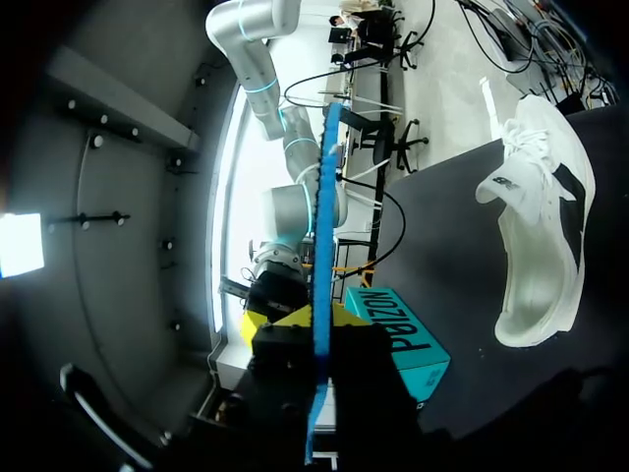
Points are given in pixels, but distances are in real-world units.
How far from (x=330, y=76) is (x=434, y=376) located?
157.45 inches

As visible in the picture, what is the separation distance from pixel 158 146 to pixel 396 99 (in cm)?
377.8

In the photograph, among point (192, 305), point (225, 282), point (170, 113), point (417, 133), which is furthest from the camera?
point (192, 305)

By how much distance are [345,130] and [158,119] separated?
271.4 cm

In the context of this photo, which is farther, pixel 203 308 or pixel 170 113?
pixel 203 308

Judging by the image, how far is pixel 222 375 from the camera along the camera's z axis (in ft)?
9.140

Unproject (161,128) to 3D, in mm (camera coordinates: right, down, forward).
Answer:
(-2064, -1349, 1871)

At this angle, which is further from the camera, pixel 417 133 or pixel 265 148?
pixel 265 148

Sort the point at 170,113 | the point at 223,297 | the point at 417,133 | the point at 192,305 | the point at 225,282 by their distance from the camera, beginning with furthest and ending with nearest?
the point at 223,297 → the point at 192,305 → the point at 170,113 → the point at 417,133 → the point at 225,282

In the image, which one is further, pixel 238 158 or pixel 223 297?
pixel 223 297

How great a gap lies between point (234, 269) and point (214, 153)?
198.8 cm

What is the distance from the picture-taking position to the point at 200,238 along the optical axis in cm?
300.0

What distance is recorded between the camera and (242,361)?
2997mm

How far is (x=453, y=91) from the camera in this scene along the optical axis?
1.212m

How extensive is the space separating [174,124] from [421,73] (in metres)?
3.308

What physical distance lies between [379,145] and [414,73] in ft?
4.113

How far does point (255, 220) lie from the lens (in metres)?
3.238

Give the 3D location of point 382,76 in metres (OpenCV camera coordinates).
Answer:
(1.193, -2.908, 2.952)

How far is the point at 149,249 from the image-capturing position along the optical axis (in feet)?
7.812

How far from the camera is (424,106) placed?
179.6 cm

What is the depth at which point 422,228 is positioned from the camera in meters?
0.520

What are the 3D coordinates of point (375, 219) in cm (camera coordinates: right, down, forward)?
(90.5, -18.4, 322.5)

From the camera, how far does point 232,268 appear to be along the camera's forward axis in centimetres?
333.3
